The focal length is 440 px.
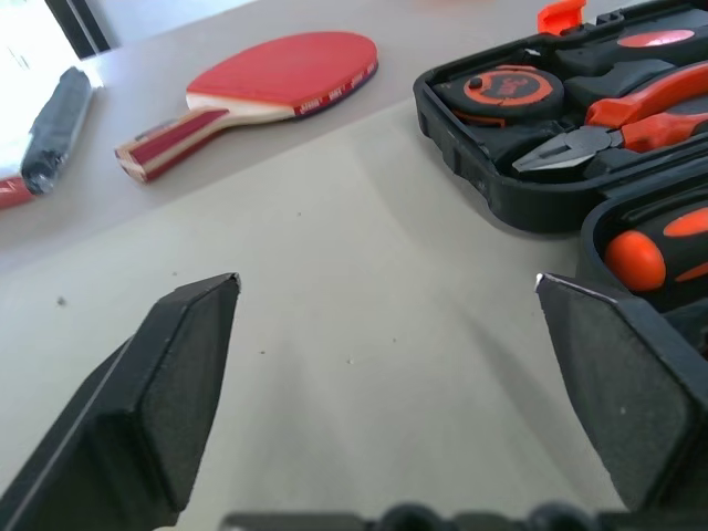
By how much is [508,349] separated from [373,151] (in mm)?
146

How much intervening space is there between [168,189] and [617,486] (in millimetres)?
253

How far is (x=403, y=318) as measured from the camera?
15.8cm

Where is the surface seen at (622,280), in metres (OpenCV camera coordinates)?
(0.088, 0.004, 0.145)

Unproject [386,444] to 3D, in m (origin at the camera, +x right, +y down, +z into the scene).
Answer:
(0.009, 0.050, 0.125)

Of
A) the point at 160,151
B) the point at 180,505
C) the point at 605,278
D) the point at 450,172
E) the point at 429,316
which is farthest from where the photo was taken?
the point at 160,151

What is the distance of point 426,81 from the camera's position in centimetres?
24.0

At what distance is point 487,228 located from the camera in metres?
0.188

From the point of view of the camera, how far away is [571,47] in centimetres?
25.0

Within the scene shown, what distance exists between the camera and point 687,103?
0.187 m

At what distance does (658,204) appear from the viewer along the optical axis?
0.150 meters

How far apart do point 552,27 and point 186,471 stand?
31.3cm

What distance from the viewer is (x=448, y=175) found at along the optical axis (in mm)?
222

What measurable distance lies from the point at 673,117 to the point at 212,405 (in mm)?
203

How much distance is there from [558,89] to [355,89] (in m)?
0.138

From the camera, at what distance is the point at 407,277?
174 millimetres

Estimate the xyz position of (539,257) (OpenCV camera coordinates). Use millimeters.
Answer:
(71, -4, 170)

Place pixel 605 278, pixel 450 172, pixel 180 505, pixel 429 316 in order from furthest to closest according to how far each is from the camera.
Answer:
1. pixel 450 172
2. pixel 429 316
3. pixel 605 278
4. pixel 180 505

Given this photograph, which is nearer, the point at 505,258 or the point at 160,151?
the point at 505,258

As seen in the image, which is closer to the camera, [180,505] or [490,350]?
[180,505]

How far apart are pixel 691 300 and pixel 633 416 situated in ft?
0.305

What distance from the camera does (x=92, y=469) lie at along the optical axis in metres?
0.057
